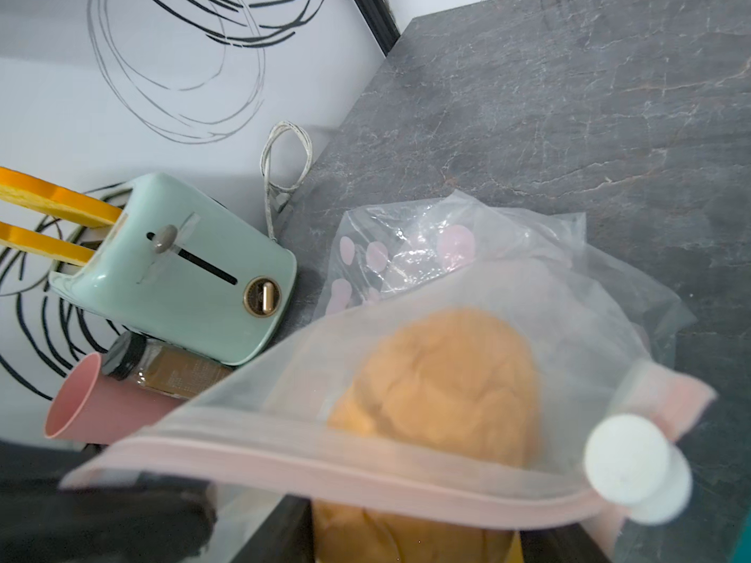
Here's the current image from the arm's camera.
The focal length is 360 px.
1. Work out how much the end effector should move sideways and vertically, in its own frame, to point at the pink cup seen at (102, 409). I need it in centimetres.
29.7 centimetres left / 14.7 centimetres down
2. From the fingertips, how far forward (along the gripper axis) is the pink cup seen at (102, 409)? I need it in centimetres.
18.6 centimetres
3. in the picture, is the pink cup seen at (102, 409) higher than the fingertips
yes
